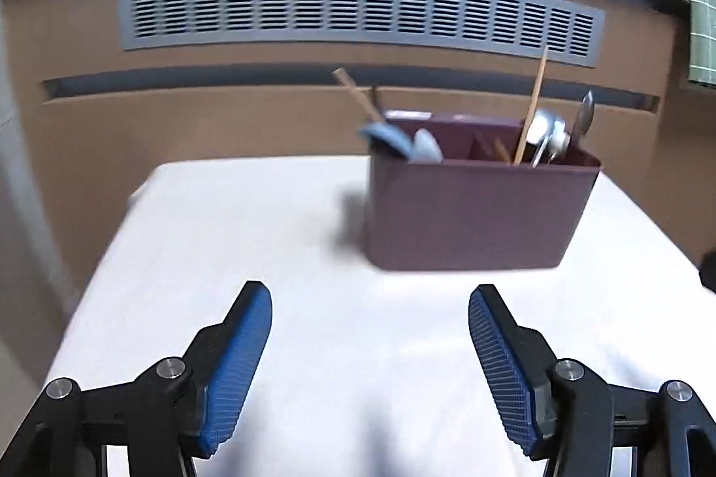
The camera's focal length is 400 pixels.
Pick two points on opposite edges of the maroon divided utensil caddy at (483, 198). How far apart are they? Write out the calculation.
Actual span ≈ 13.2 cm
Endpoints: (483, 117), (483, 270)
Span in the image = 270 − 117 = 153 px
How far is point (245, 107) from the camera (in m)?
0.45
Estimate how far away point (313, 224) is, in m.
0.37
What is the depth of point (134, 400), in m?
0.06
